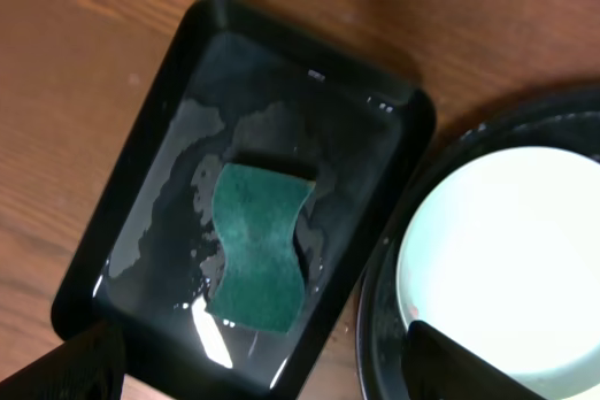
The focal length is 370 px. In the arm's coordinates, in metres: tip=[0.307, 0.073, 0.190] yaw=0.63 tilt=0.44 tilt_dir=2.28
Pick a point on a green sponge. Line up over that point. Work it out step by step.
Green sponge: pixel (259, 195)
Where the gripper would land: (271, 250)
Error right in the image ≈ -0.009 m
Error up in the image ≈ 0.039 m
Image right, in the arm's axes = (cos(yaw), sin(yaw)) = (cos(0.63), sin(0.63)) = (0.808, 0.589)
Image up, in the arm's axes = (-sin(yaw), cos(yaw)) = (-0.589, 0.808)
Move = error right × image right + error up × image up = -0.009 × (0.808, 0.589) + 0.039 × (-0.589, 0.808) = (-0.030, 0.026) m
Goal = tip + move = (0.307, 0.073) + (-0.030, 0.026) = (0.277, 0.099) m
Distance to move = √((-0.030)² + 0.026²) = 0.040 m
Already lined up (within 0.02 m)? 0.040 ≥ 0.02, so no
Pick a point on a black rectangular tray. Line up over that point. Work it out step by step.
Black rectangular tray: pixel (264, 101)
Where the gripper would land: (271, 250)
Error right in the image ≈ -0.007 m
Error up in the image ≈ 0.113 m
Image right, in the arm's axes = (cos(yaw), sin(yaw)) = (cos(0.63), sin(0.63)) = (0.808, 0.589)
Image up, in the arm's axes = (-sin(yaw), cos(yaw)) = (-0.589, 0.808)
Move = error right × image right + error up × image up = -0.007 × (0.808, 0.589) + 0.113 × (-0.589, 0.808) = (-0.072, 0.087) m
Goal = tip + move = (0.307, 0.073) + (-0.072, 0.087) = (0.235, 0.160) m
Distance to move = √((-0.072)² + 0.087²) = 0.113 m
Already lined up (within 0.02 m)? 0.113 ≥ 0.02, so no
